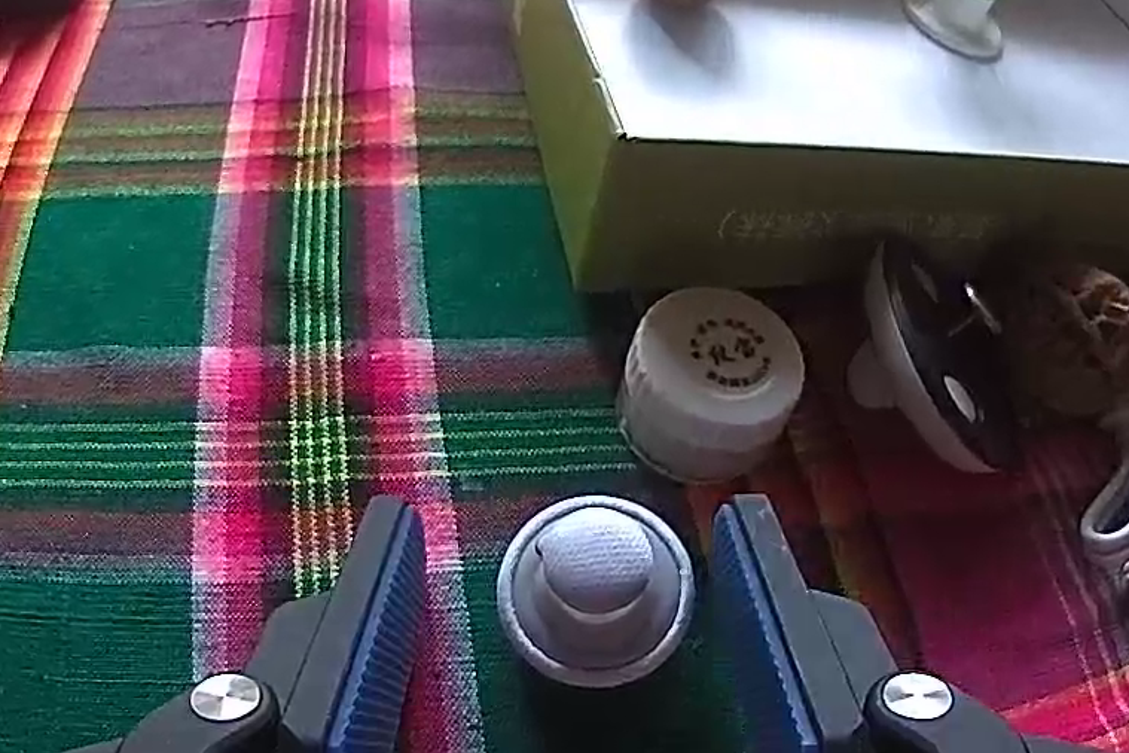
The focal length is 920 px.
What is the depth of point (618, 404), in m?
0.150
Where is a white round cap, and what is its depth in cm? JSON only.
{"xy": [711, 383], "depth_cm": 13.4}
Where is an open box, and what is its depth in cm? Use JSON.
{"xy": [882, 186], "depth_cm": 15.1}
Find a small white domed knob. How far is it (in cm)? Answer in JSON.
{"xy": [595, 591], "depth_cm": 10.1}
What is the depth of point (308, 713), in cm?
7.6
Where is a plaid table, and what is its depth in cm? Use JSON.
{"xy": [124, 320], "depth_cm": 14.5}
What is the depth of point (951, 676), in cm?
12.6
